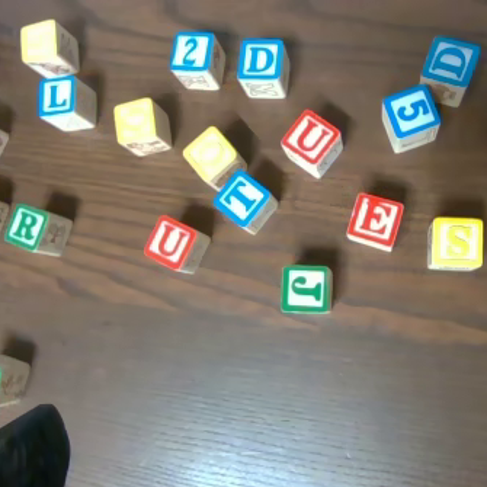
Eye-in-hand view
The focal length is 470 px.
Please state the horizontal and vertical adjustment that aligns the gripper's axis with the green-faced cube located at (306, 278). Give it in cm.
0.9 centimetres to the right, 6.7 centimetres down
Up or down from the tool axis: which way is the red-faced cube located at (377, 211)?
down
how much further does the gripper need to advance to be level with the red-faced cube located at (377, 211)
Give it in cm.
about 21.6 centimetres
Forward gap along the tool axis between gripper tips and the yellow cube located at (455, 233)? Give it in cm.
about 20.2 centimetres
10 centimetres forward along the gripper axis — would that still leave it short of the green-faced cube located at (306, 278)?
yes
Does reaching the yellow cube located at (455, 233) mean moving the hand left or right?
right
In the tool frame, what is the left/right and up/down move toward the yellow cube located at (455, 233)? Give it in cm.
10.1 centimetres to the right, 3.6 centimetres down
